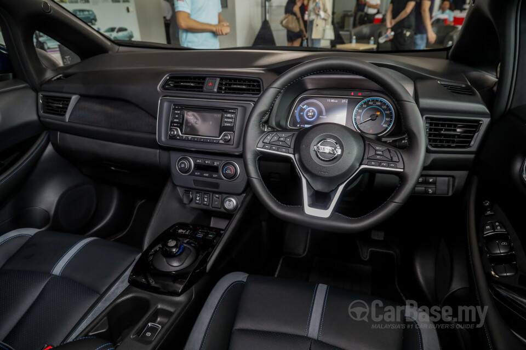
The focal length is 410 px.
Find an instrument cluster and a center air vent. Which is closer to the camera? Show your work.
Instrument cluster: at (345, 112), depth ~ 101.0 cm
Center air vent: at (222, 85), depth ~ 111.8 cm
Compare the depths: 101.0 < 111.8
Closer: instrument cluster
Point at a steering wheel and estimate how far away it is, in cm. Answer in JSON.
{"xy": [333, 153], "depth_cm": 83.2}
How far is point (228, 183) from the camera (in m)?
1.147
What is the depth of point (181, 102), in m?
1.136
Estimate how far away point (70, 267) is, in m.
1.013
